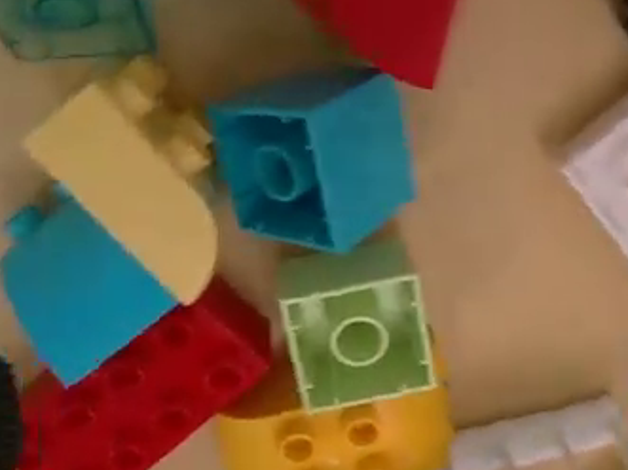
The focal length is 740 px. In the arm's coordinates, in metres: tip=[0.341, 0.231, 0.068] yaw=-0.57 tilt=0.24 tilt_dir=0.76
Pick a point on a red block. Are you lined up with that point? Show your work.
Red block: at (103, 431)
Going straight down, the gripper lands at: (311, 207)
Offset right in the picture ≈ -0.051 m
Offset up in the picture ≈ -0.056 m
Picture right, in the arm's axes = (cos(yaw), sin(yaw)) = (cos(-0.57), sin(-0.57)) = (0.842, -0.540)
Picture up, in the arm's axes = (-sin(yaw), cos(yaw)) = (0.540, 0.842)
Move = offset right × picture right + offset up × picture up = -0.051 × (0.842, -0.540) + (-0.056) × (0.540, 0.842) = (-0.073, -0.020) m
Target = tip + move = (0.341, 0.231) + (-0.073, -0.020) = (0.268, 0.211) m
Distance to move = √((-0.073)² + (-0.020)²) = 0.076 m
Lined up (within 0.02 m)? 0.076 ≥ 0.02, so no
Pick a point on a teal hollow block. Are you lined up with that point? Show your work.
Teal hollow block: at (314, 143)
Going straight down, the gripper lands at: (311, 207)
Offset right in the picture ≈ 0.000 m
Offset up in the picture ≈ 0.018 m
Picture right, in the arm's axes = (cos(yaw), sin(yaw)) = (cos(-0.57), sin(-0.57)) = (0.842, -0.540)
Picture up, in the arm's axes = (-sin(yaw), cos(yaw)) = (0.540, 0.842)
Move = offset right × picture right + offset up × picture up = 0.000 × (0.842, -0.540) + 0.018 × (0.540, 0.842) = (0.010, 0.015) m
Target = tip + move = (0.341, 0.231) + (0.010, 0.015) = (0.351, 0.246) m
Distance to move = √(0.010² + 0.015²) = 0.018 m
Lined up (within 0.02 m)? 0.018 < 0.02, so yes
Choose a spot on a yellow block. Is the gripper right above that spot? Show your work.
Yellow block: at (124, 152)
Going straight down, the gripper lands at: (311, 207)
Offset right in the picture ≈ -0.038 m
Offset up in the picture ≈ 0.017 m
Picture right, in the arm's axes = (cos(yaw), sin(yaw)) = (cos(-0.57), sin(-0.57)) = (0.842, -0.540)
Picture up, in the arm's axes = (-sin(yaw), cos(yaw)) = (0.540, 0.842)
Move = offset right × picture right + offset up × picture up = -0.038 × (0.842, -0.540) + 0.017 × (0.540, 0.842) = (-0.023, 0.035) m
Target = tip + move = (0.341, 0.231) + (-0.023, 0.035) = (0.318, 0.266) m
Distance to move = √((-0.023)² + 0.035²) = 0.042 m
Lined up (within 0.02 m)? 0.042 ≥ 0.02, so no
